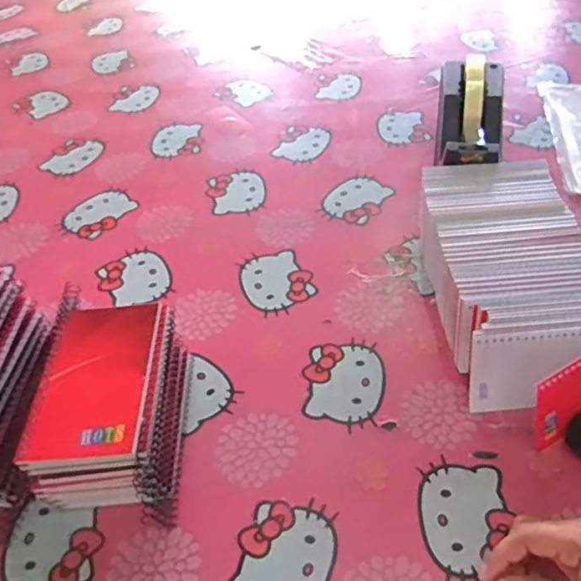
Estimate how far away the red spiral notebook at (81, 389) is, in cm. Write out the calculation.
Opposite edges: (124, 306), (73, 471)
Physical size: about 13.4 cm
Size in the image = sqrt((124 - 73)^2 + (471 - 306)^2) = 173 px
Focal length: about 550 px
Depth = focal length * physical size / size in the image = 550 * 13.4 / 173 = 42.6 cm
